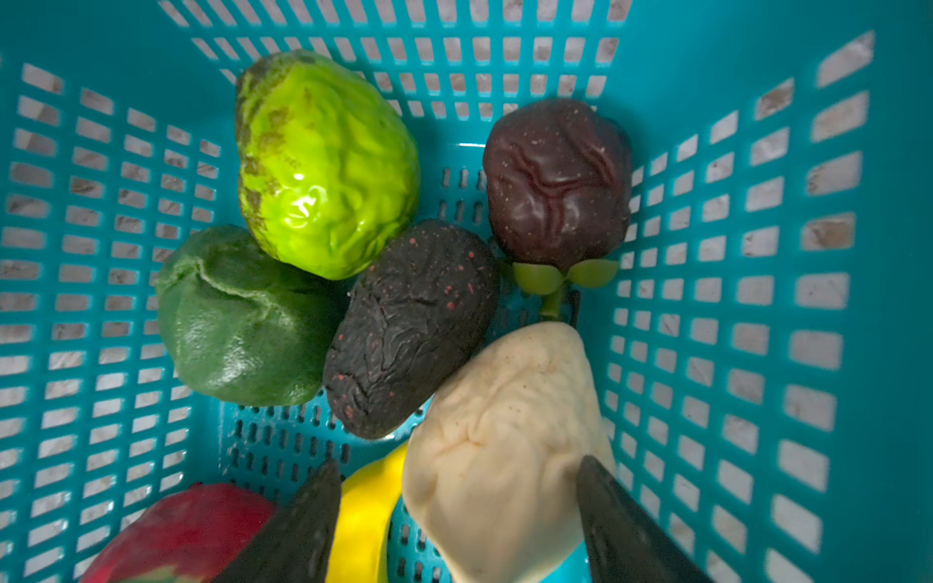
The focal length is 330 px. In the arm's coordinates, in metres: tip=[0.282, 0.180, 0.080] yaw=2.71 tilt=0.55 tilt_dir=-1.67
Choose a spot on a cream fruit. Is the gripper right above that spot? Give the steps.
Cream fruit: pixel (504, 429)
Going straight down, the gripper lands at: (459, 465)
Error right in the picture ≈ 0.013 m
Error up in the picture ≈ 0.009 m
Picture right, in the arm's axes = (cos(yaw), sin(yaw)) = (cos(2.71), sin(2.71)) = (-0.908, 0.418)
Picture up, in the arm's axes = (-sin(yaw), cos(yaw)) = (-0.418, -0.908)
Move = error right × picture right + error up × picture up = 0.013 × (-0.908, 0.418) + 0.009 × (-0.418, -0.908) = (-0.016, -0.003) m
Goal = tip + move = (0.282, 0.180) + (-0.016, -0.003) = (0.266, 0.177) m
Distance to move = √((-0.016)² + (-0.003)²) = 0.016 m
Lined up (within 0.02 m)? 0.016 < 0.02, so yes
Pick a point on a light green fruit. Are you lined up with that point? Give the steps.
Light green fruit: pixel (323, 166)
Going straight down, the gripper lands at: (459, 465)
Error right in the picture ≈ -0.045 m
Error up in the picture ≈ 0.089 m
Picture right, in the arm's axes = (cos(yaw), sin(yaw)) = (cos(2.71), sin(2.71)) = (-0.908, 0.418)
Picture up, in the arm's axes = (-sin(yaw), cos(yaw)) = (-0.418, -0.908)
Move = error right × picture right + error up × picture up = -0.045 × (-0.908, 0.418) + 0.089 × (-0.418, -0.908) = (0.004, -0.100) m
Goal = tip + move = (0.282, 0.180) + (0.004, -0.100) = (0.286, 0.080) m
Distance to move = √(0.004² + (-0.100)²) = 0.100 m
Lined up (within 0.02 m)? 0.100 ≥ 0.02, so no
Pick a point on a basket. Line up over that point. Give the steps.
Basket: pixel (757, 253)
Going straight down, the gripper lands at: (459, 465)
Error right in the picture ≈ 0.074 m
Error up in the picture ≈ 0.057 m
Picture right, in the arm's axes = (cos(yaw), sin(yaw)) = (cos(2.71), sin(2.71)) = (-0.908, 0.418)
Picture up, in the arm's axes = (-sin(yaw), cos(yaw)) = (-0.418, -0.908)
Move = error right × picture right + error up × picture up = 0.074 × (-0.908, 0.418) + 0.057 × (-0.418, -0.908) = (-0.091, -0.021) m
Goal = tip + move = (0.282, 0.180) + (-0.091, -0.021) = (0.191, 0.159) m
Distance to move = √((-0.091)² + (-0.021)²) = 0.093 m
Lined up to begin with (within 0.02 m)? 0.093 ≥ 0.02, so no
